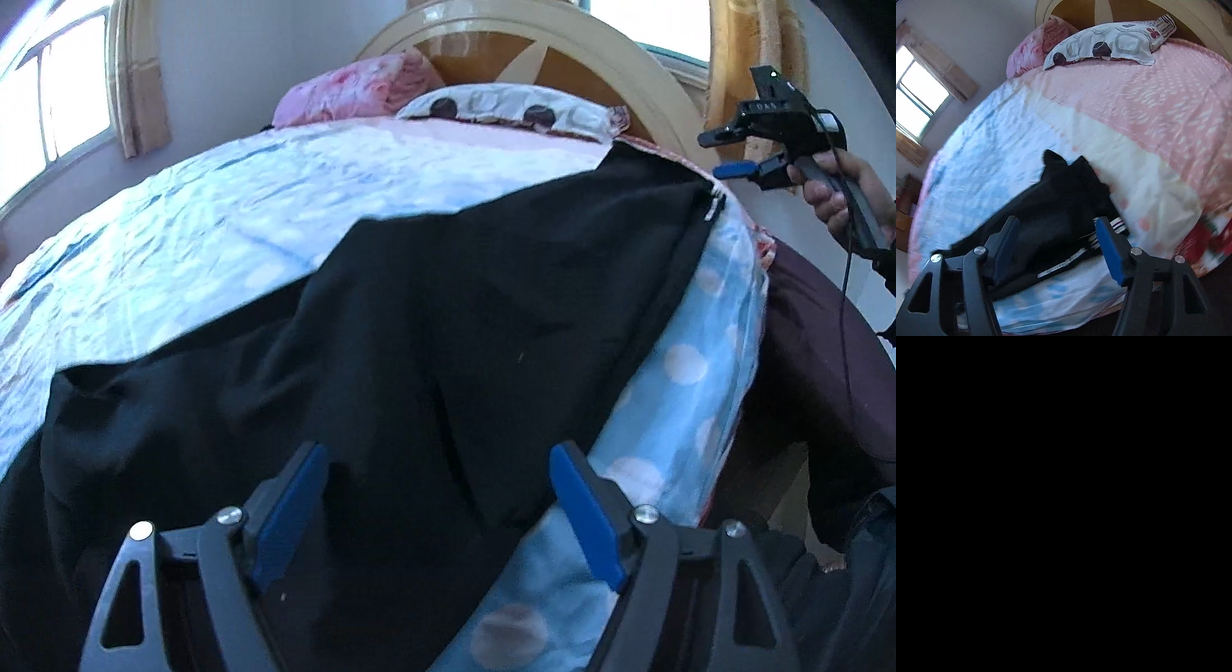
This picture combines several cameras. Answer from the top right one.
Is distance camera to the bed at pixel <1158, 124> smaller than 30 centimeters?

Yes.

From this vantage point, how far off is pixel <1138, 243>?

12.7 centimeters.

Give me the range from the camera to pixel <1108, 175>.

19.8 centimeters.

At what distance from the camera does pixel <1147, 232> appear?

12.6 centimeters.

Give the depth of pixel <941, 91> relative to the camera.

166.6 centimeters.

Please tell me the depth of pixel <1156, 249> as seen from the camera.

11.8 centimeters.

